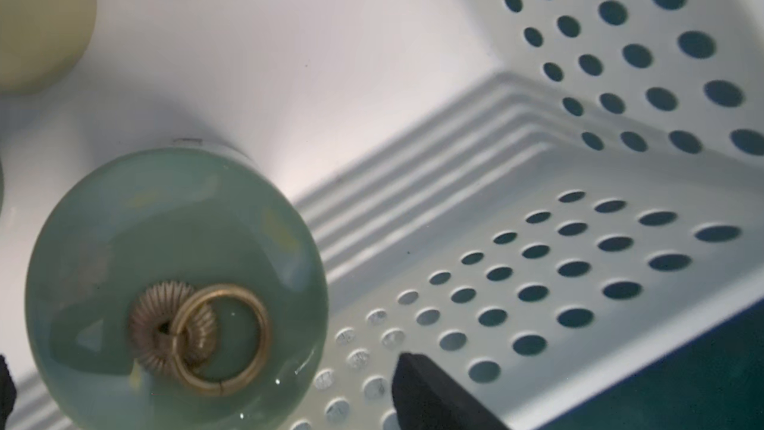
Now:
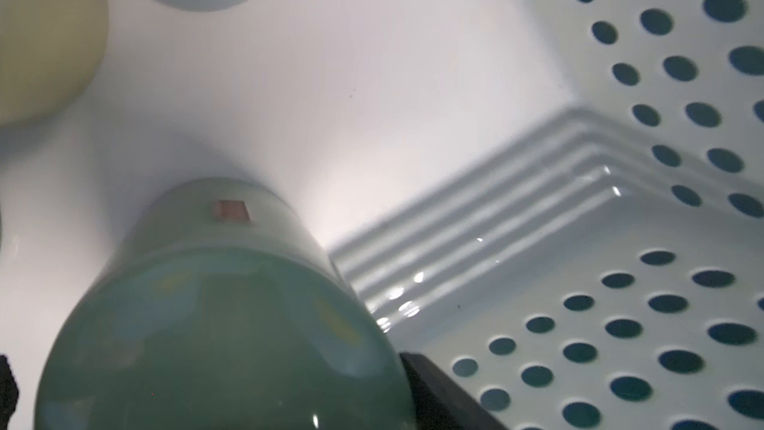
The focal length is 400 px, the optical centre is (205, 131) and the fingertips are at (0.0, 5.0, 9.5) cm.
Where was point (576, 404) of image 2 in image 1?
[490, 311]
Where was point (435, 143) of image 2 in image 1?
[382, 106]
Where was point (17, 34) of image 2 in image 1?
[17, 6]
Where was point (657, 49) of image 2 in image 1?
[551, 12]
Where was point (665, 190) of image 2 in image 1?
[577, 139]
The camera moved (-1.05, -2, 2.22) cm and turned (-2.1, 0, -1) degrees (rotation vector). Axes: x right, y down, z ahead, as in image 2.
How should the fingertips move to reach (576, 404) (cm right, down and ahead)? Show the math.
Match in image 1: (490, 311)
Lens distortion: small
Without the rotation = (490, 311) rotated by (2.1, 0, 1) degrees = (482, 298)
Shift in y = 298 - 404 = -106 px
Pixels from centre = 298 - 131 = 167 px
Depth = (focal length * move down - pixels from centre * move ahead) / shift = (400 * (-2) - 167 * 2.22) / (-106) = (-800 - 370.74) / (-106) = -1170.74 / (-106) = 11.0 cm
Right of the camera ~ 10.3 cm
Down from the camera ~ 7.0 cm
From the fingertips = (right, down, depth) - fingertips = (10.3, 7.0, 11.0) - (0.0, 5.0, 9.5) = (10.3, 2.0, 1.5) cm
Would closing now pinch that exact spot? no
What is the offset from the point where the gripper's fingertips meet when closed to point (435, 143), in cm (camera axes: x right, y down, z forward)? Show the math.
Match in image 1: (382, 106)
Lens distortion: small
Without the rotation = (382, 106) rotated by (2.1, 0, 1) degrees = (383, 94)
Shift in x = 383 - 435 = -52 px
Pixels from centre = 383 - 205 = 178 px
Depth = (focal length * move right - pixels from centre * move ahead) / shift = (400 * (-1.05) - 178 * 2.22) / (-52) = (-420 - 395.16) / (-52) = -815.16 / (-52) = 15.7 cm
Right of the camera = (x - centre x) * depth / focal length = (435 - 205) * 15.7 / 400 = 9.0 cm
Down from the camera = (y - centre y) * depth / focal length = (143 - 131) * 15.7 / 400 = 0.5 cm
From the fingertips = (right, down, depth) - fingertips = (9.0, 0.5, 15.7) - (0.0, 5.0, 9.5) = (9.0, -4.5, 6.2) cm
Would closing now pinch that exact spot? no
